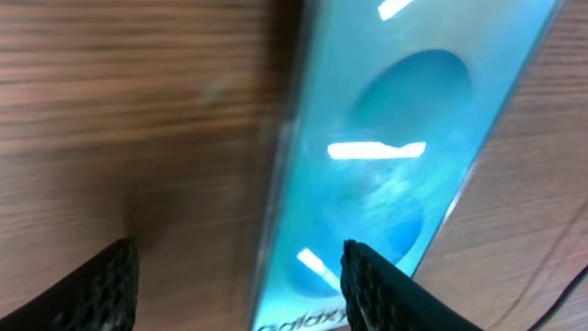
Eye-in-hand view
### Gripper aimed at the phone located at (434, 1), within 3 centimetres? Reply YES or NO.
NO

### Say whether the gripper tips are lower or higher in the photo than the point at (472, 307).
Higher

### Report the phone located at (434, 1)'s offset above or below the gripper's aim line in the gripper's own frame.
6.3 centimetres up

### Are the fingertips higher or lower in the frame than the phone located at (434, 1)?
Lower

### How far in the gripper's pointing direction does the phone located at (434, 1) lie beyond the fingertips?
Approx. 1.3 centimetres

